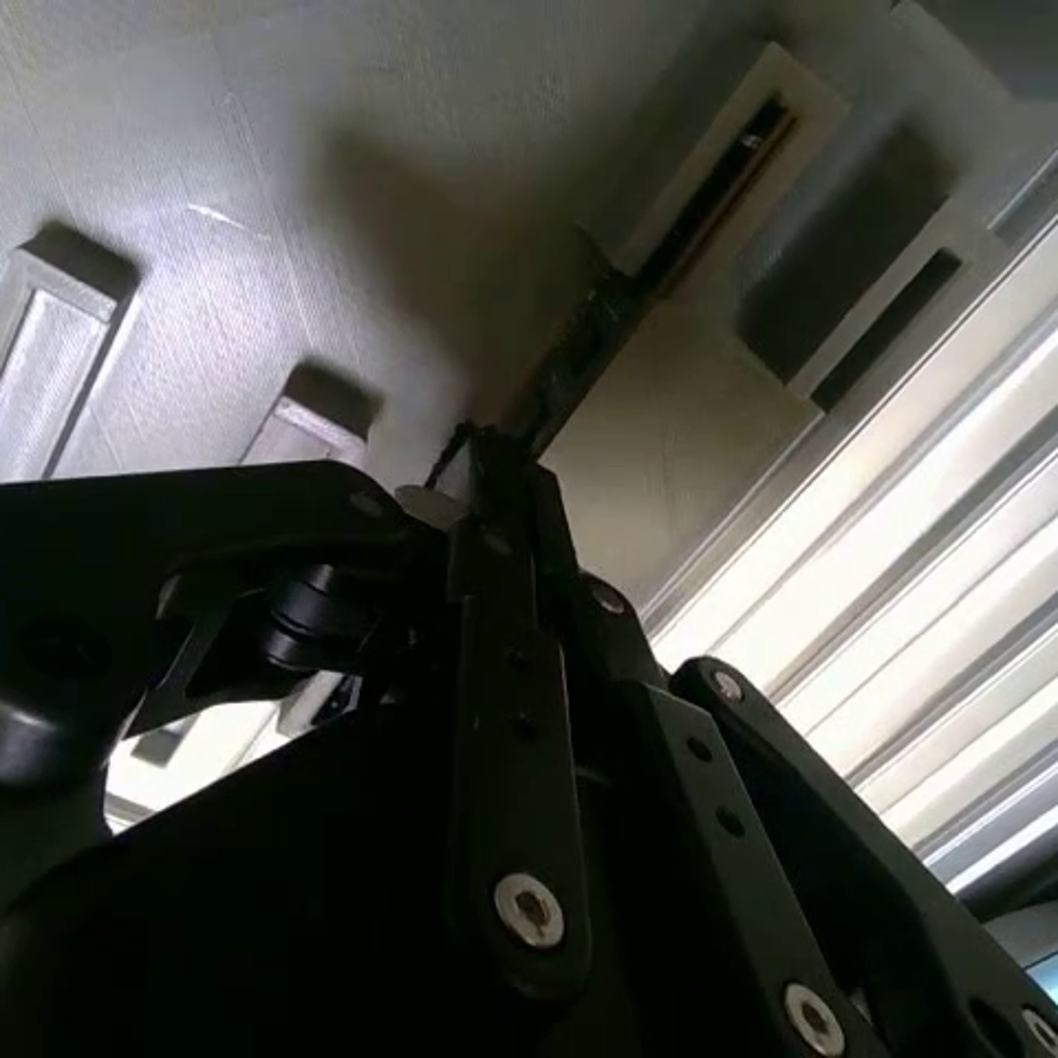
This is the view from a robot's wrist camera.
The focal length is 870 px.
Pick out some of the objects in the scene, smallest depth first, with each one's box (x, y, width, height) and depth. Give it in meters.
- grey rectangular block: [582, 35, 264, 265], 0.123 m
- grey rectangular block: [738, 126, 216, 258], 0.146 m
- grey rectangular block: [242, 364, 133, 101], 0.153 m

